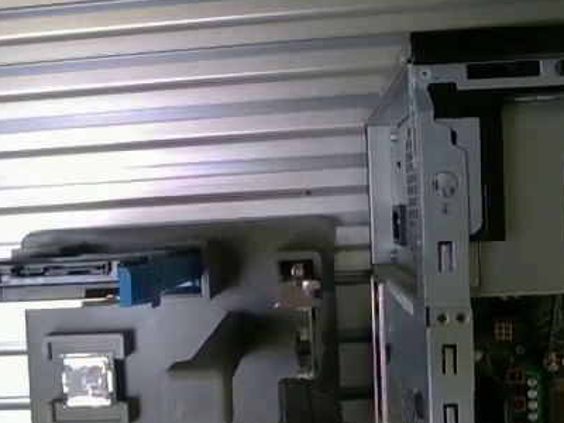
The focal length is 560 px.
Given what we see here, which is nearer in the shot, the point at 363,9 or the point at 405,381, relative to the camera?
the point at 405,381

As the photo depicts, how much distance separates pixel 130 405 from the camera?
0.377m

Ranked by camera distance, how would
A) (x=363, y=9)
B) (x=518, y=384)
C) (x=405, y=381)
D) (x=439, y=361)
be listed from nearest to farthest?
(x=439, y=361)
(x=405, y=381)
(x=518, y=384)
(x=363, y=9)

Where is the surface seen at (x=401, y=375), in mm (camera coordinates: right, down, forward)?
(57, 79, 266)

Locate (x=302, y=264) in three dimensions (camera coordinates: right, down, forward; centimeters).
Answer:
(1.2, 3.2, 33.7)

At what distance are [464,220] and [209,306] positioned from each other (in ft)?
0.704

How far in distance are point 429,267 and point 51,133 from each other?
29.4cm

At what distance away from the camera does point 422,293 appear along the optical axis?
21.1 cm

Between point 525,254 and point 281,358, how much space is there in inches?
7.82

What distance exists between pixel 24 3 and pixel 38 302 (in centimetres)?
25.2

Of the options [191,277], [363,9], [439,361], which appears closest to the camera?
[439,361]

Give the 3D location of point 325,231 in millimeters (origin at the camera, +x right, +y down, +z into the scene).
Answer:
(29, 14, 377)

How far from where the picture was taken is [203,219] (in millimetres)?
382

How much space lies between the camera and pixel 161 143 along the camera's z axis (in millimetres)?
385

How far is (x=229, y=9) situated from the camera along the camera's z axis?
15.05 inches

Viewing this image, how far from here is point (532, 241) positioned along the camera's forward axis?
21.8cm

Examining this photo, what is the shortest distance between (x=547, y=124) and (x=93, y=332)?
30.5 cm

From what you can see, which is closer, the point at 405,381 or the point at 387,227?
the point at 405,381

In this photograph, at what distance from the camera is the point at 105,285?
0.751 feet

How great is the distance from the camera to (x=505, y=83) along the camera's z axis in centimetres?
20.9

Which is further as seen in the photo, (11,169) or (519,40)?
(11,169)

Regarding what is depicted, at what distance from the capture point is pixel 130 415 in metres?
0.372

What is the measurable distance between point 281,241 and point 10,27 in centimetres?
24.5
